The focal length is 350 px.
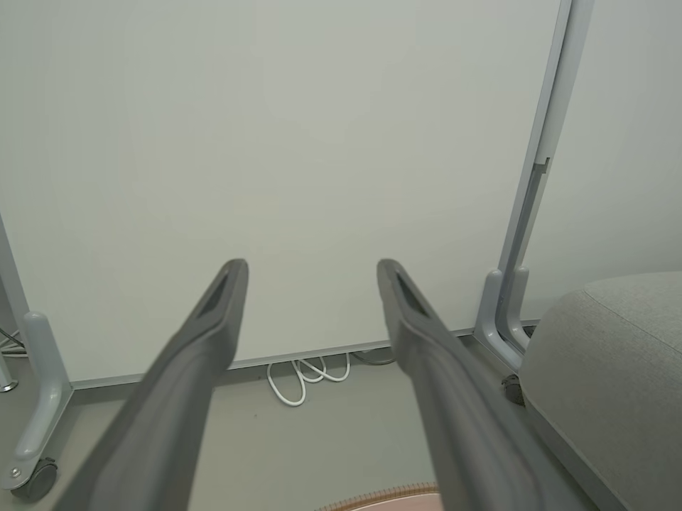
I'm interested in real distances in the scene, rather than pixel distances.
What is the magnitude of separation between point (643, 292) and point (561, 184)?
1.104 ft

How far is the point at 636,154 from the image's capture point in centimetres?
81.4

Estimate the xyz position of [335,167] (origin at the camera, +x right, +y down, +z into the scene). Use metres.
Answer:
(-0.010, -0.159, 0.629)

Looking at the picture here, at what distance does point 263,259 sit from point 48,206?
0.360 metres

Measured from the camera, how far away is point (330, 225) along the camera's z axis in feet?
2.205

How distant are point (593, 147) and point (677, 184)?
1.091 feet

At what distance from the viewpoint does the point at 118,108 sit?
1.628 ft

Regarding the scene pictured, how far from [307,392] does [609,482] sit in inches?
21.08

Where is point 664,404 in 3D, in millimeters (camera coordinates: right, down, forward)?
(392, 181, 425)

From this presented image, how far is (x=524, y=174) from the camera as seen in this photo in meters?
0.752

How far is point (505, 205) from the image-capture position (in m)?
0.771

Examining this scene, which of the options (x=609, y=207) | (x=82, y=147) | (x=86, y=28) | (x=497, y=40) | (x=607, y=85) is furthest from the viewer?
(x=609, y=207)

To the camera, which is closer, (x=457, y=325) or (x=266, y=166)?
(x=266, y=166)

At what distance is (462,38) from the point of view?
0.597 m

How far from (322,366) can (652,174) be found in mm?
934

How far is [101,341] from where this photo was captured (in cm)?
63.8

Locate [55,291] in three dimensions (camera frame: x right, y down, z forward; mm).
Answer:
(-500, 64, 578)

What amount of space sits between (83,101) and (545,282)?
41.22 inches

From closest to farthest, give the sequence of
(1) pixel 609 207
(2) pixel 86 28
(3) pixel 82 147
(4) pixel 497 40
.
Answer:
(2) pixel 86 28 → (3) pixel 82 147 → (4) pixel 497 40 → (1) pixel 609 207

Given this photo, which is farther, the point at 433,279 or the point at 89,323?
the point at 433,279

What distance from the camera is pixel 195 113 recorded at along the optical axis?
0.529m

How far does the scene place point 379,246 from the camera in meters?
0.722
